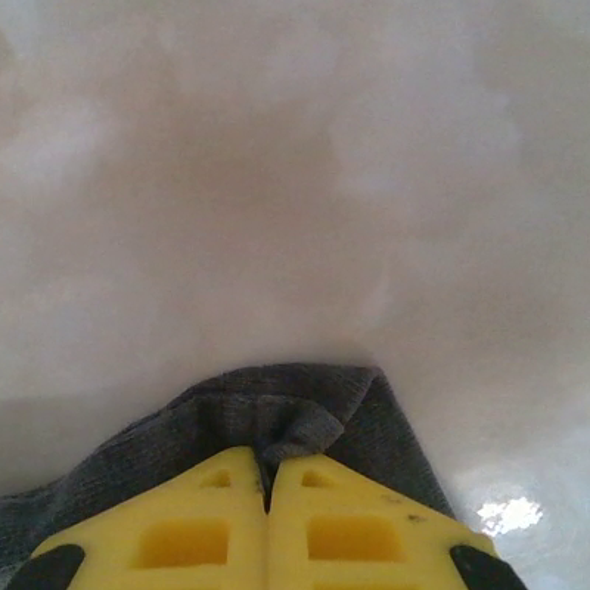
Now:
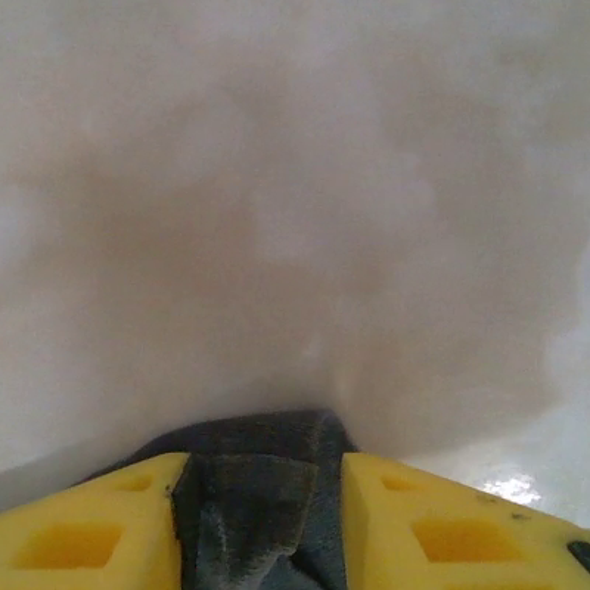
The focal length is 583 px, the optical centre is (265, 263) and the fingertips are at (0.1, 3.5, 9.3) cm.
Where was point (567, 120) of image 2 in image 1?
out of view
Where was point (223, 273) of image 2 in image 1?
[292, 206]
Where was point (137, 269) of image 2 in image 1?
[205, 195]
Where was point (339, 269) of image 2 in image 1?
[414, 209]
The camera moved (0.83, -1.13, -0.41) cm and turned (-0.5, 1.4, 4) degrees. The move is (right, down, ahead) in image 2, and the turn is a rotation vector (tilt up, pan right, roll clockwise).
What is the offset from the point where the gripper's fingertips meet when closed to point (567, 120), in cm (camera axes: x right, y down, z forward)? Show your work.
Same point in image 1: out of view, so can't triangulate
Depth ≈ 8.9 cm
Right of the camera = (x - centre x) · depth / focal length = (567 - 265) · 8.9 / 583 = 4.6 cm
Down from the camera = (y - centre y) · depth / focal length = (120 - 263) · 8.9 / 583 = -2.2 cm
Offset = (right, down, depth) - fingertips = (4.6, -2.2, 8.9) - (0.1, 3.5, 9.3) = (4.5, -5.7, -0.4) cm
If I closed now, would that point be between the fingertips? no
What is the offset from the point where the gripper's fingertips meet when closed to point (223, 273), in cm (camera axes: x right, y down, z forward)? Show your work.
Same point in image 1: (292, 206)
Lens distortion: small
Corrected for the turn = (292, 206) rotated by (0.5, -1.4, -4) degrees = (274, 200)
Disparity in y = 200 - 273 = -73 px
Pixels from centre = 200 - 263 = -63 px
Depth = (focal length · move down - pixels from centre · move ahead) / disparity = (583 · (-1.13) - (-63) · (-0.41)) / (-73) = (-658.79 - 25.83) / (-73) = -684.62 / (-73) = 9.4 cm
Right of the camera = (x - centre x) · depth / focal length = (223 - 265) · 9.4 / 583 = -0.7 cm
Down from the camera = (y - centre y) · depth / focal length = (273 - 263) · 9.4 / 583 = 0.2 cm
Offset = (right, down, depth) - fingertips = (-0.7, 0.2, 9.4) - (0.1, 3.5, 9.3) = (-0.8, -3.3, 0.1) cm
If I closed now, would that point be between the fingertips? no
